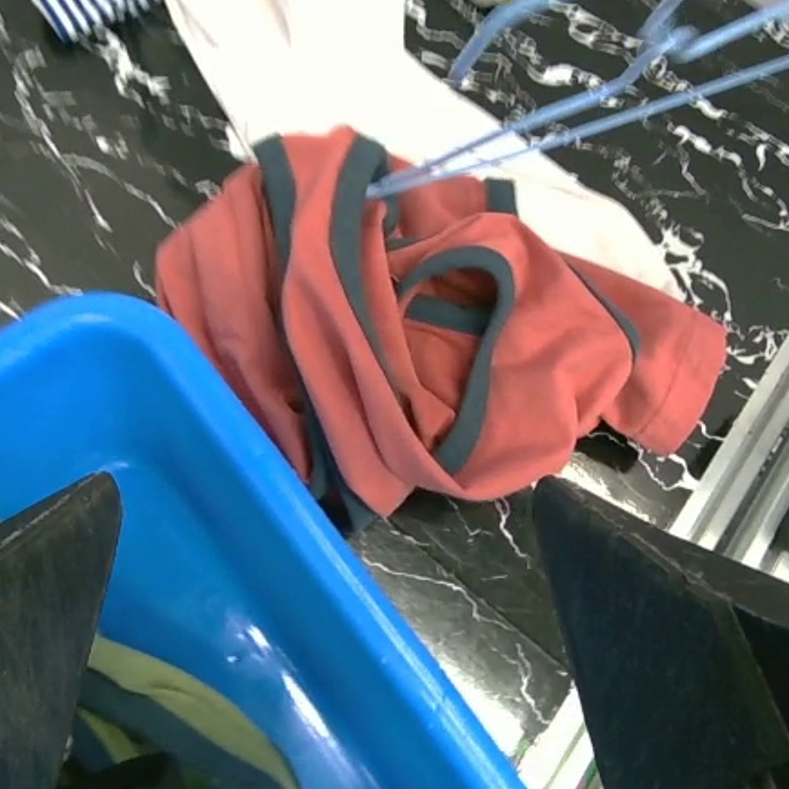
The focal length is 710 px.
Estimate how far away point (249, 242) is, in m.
0.371
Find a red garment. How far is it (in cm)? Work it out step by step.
Position in the image: (457, 351)
Opposite edges: (208, 204), (574, 446)
Apparent size = √((574 − 208)² + (446 − 204)²) = 439 px
Real size ≈ 23.1 cm
Depth = focal length × real size / apparent size = 710 × 23.1 / 439 = 37.4 cm
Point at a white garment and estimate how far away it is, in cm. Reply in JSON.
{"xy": [295, 42], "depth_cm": 43.8}
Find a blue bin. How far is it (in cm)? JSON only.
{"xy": [239, 588], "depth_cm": 36.8}
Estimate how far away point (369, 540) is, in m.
0.391
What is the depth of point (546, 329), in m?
0.358
